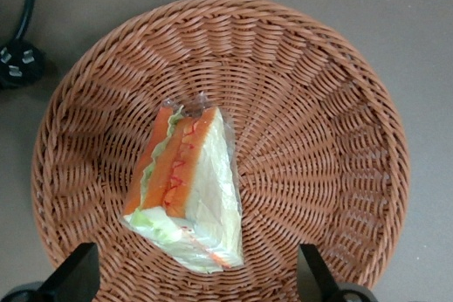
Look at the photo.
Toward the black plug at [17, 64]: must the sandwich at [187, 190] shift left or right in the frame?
Left.
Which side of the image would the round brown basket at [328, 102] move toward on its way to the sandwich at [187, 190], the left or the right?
Left.
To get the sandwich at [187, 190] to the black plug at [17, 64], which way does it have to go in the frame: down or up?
Up.
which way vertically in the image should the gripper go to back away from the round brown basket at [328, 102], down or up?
Down.
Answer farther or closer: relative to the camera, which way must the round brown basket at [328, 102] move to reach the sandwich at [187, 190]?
Closer.
